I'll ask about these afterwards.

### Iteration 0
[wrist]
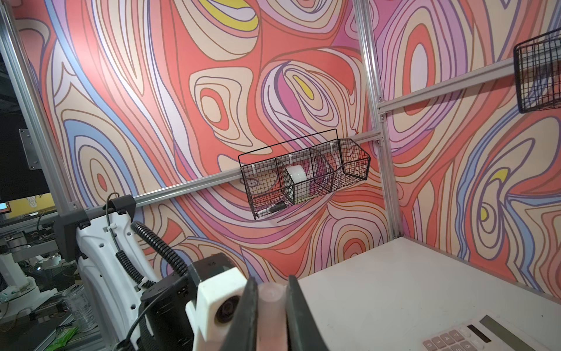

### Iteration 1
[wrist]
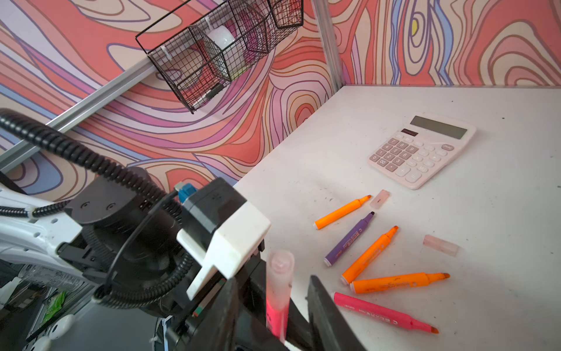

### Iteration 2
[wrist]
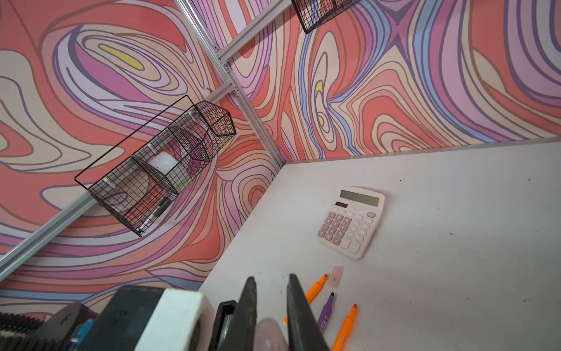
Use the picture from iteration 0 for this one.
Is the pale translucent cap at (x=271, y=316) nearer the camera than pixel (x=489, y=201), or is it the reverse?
The pale translucent cap at (x=271, y=316) sits closer.

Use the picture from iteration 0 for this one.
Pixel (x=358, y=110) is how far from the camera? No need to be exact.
That's 29 inches.

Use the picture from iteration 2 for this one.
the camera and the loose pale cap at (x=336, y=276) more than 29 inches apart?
Nope

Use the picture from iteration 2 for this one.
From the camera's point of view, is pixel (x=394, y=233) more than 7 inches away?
Yep

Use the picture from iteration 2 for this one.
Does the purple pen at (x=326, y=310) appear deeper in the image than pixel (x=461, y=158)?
Nope

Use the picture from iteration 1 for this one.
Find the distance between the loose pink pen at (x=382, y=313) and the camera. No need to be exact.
Roughly 10 inches.

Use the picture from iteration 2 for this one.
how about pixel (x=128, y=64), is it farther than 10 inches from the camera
Yep

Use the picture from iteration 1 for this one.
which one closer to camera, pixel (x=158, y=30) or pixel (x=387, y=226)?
Pixel (x=387, y=226) is closer to the camera.

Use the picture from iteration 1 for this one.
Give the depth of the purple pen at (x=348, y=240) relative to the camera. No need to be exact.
Roughly 13 inches.

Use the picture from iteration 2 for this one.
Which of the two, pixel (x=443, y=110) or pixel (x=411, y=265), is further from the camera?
The more distant is pixel (x=443, y=110).

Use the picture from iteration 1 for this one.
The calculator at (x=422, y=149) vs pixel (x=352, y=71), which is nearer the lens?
The calculator at (x=422, y=149), it seems.

